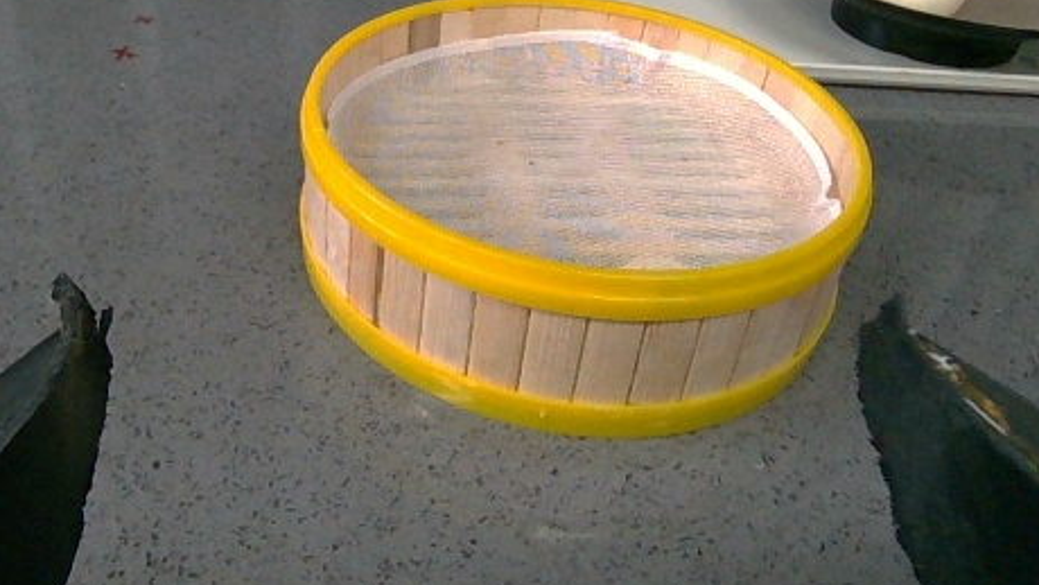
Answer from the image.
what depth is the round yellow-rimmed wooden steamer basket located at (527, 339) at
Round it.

28 cm

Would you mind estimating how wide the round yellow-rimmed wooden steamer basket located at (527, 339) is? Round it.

19 cm

